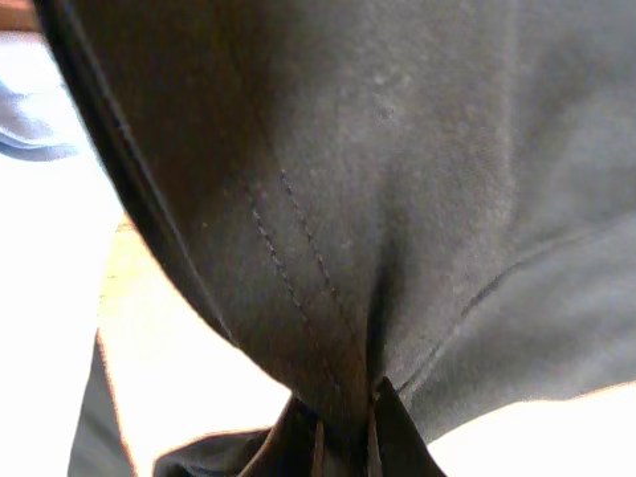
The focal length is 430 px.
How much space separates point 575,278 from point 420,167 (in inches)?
4.60

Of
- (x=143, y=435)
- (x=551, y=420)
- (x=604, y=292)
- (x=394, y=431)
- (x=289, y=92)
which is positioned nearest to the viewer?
(x=394, y=431)

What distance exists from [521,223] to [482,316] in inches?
2.35

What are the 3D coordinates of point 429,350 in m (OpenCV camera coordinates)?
(0.061, 0.061, 0.229)

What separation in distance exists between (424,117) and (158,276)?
0.13 m

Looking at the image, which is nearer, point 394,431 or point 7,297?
point 394,431

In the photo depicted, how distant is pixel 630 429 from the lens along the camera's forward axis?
285 millimetres

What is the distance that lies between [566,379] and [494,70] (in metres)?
0.20

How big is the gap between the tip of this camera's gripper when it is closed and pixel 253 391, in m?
0.15

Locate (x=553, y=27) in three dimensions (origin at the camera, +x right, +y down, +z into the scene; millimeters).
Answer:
(87, -79, 152)

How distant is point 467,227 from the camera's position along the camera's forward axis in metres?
0.20

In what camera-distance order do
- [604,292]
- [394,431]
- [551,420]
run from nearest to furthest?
[394,431]
[604,292]
[551,420]

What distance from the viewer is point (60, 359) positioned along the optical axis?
19.5 centimetres

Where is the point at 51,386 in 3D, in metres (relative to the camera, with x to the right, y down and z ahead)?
(-0.119, 0.066, 0.201)

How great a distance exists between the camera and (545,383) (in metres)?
0.26

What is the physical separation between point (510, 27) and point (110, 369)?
0.751ft

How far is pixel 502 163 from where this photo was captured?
18.3 cm

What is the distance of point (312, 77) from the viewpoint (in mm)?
156

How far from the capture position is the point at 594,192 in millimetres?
193

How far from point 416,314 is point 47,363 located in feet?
0.55

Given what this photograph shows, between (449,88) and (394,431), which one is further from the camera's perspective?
(449,88)

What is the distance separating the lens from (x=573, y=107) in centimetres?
17.3

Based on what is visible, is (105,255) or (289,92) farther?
(105,255)

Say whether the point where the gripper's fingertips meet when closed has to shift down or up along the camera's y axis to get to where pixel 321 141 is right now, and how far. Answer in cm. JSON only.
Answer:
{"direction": "up", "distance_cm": 7.2}

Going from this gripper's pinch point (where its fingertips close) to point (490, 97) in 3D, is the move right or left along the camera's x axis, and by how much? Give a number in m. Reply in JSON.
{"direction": "right", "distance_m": 0.062}

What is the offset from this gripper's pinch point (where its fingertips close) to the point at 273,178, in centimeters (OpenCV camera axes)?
(-2.4, -5.7, 7.5)

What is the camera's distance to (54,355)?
194 mm
